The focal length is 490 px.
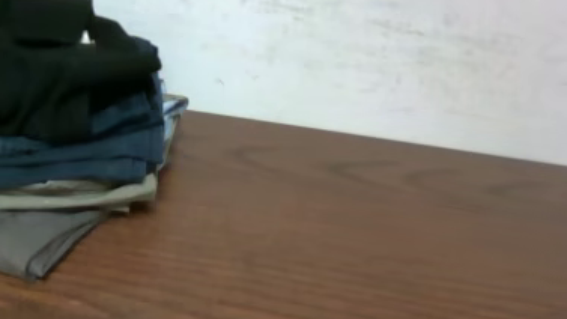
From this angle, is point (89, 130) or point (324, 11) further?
point (324, 11)

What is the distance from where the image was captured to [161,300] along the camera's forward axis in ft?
1.05

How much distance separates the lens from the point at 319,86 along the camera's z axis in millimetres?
611

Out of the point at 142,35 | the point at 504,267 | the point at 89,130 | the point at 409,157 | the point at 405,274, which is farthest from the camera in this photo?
the point at 409,157

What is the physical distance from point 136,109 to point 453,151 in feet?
1.47

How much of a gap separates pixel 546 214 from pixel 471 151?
0.14 meters

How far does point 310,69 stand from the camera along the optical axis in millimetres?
600

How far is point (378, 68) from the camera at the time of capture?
0.61m

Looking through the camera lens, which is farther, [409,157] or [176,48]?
[409,157]

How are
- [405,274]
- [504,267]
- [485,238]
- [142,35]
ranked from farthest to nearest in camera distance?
[142,35], [485,238], [504,267], [405,274]

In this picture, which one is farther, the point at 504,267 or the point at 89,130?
the point at 504,267

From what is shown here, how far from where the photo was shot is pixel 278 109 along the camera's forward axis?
0.62 meters

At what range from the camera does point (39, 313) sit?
0.28 m

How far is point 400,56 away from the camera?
605 millimetres

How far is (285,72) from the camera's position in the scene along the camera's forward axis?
59.8 cm

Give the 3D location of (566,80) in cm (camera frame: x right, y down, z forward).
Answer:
(34.8, -9.7, 64.7)

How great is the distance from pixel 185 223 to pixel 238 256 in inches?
2.20

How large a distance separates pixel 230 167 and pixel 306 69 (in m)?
0.17

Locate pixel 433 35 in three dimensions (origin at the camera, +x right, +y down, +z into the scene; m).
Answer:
(0.173, -0.144, 0.599)

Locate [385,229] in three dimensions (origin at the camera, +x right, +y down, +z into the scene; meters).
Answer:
(0.094, 0.066, 0.464)

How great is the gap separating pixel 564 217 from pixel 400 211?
210 mm

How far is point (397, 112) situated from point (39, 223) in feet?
1.49

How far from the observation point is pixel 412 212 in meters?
0.51
